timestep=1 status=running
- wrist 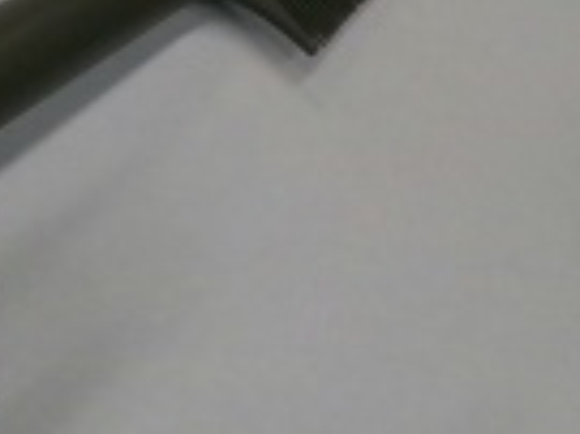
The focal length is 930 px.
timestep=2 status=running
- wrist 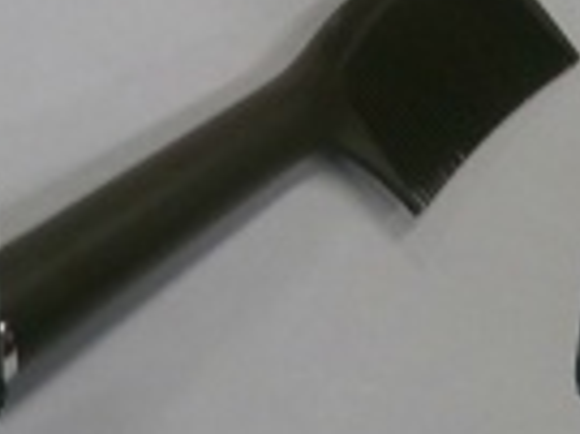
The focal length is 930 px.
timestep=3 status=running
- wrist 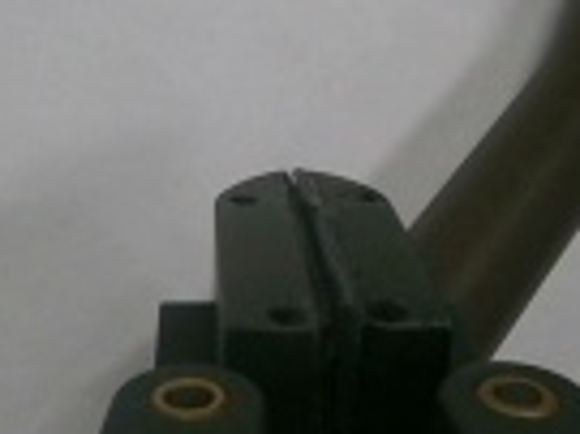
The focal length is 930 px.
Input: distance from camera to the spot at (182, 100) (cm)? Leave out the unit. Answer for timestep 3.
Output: 13.3
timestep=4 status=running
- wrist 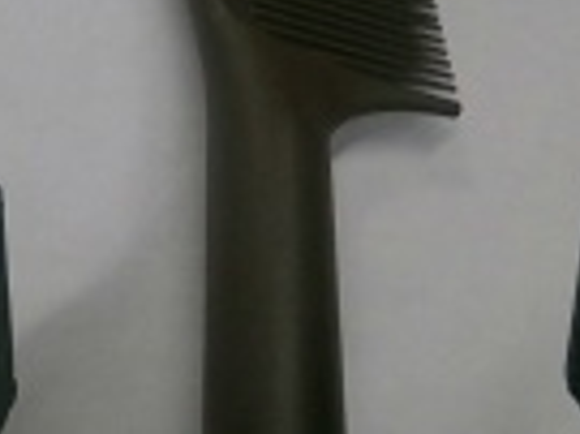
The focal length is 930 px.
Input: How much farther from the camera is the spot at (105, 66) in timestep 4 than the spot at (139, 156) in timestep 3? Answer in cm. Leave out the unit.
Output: 2.3
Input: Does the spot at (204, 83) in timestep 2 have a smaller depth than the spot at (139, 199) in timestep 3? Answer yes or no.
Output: No.
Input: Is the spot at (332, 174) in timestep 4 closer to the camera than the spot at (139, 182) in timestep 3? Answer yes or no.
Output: No.
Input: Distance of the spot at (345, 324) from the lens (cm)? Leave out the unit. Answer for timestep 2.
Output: 20.4
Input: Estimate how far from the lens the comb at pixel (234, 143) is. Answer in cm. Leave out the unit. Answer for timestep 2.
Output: 19.5
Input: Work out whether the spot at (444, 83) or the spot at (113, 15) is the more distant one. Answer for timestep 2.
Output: spot at (444, 83)
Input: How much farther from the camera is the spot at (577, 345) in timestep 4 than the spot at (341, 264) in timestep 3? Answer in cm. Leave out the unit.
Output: 2.3
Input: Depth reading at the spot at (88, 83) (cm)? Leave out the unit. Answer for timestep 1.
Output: 18.6
